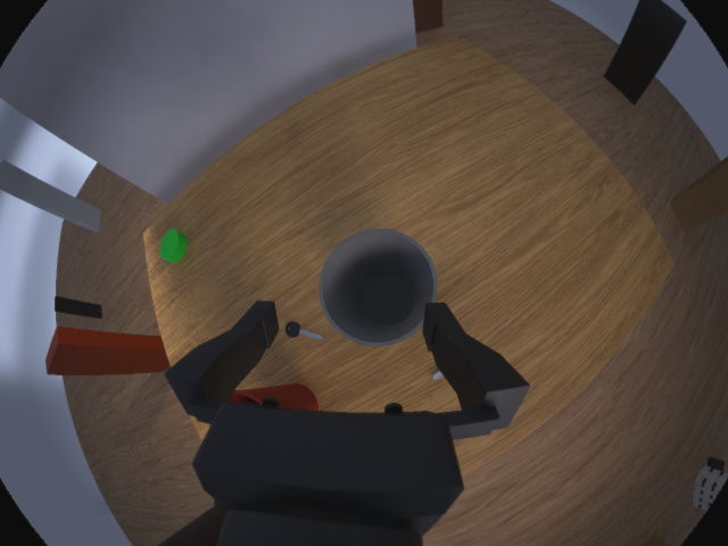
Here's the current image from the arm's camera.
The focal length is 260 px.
### The spot at (x=460, y=497) is how far from the camera?
[a] 20.1 inches
[b] 32.8 inches
[c] 87.6 inches
[d] 53.6 inches
b

### Which is more close to camera, the cylinder at (x=173, y=246) or the key at (x=297, y=331)?
[a] the key
[b] the cylinder
a

### Tell me how far into the scene the spot at (x=366, y=394) sits, measured from the camera.
[a] 6.1 inches
[b] 17.1 inches
[c] 10.2 inches
[d] 28.7 inches
c

### Guess how far the cup at (x=378, y=287) is from the lens.
[a] 10.9 inches
[b] 36.5 inches
[c] 20.0 inches
a

### Okay, the spot at (x=319, y=124) versus the spot at (x=609, y=221): which one's closer to the camera?
[a] the spot at (x=319, y=124)
[b] the spot at (x=609, y=221)
b

### I'm checking: the spot at (x=344, y=383) further than 20 inches from the camera?
[a] Yes
[b] No
b

### Tell me how far into the scene the spot at (x=600, y=377) sits, measured from the camera.
[a] 32.2 inches
[b] 58.2 inches
a

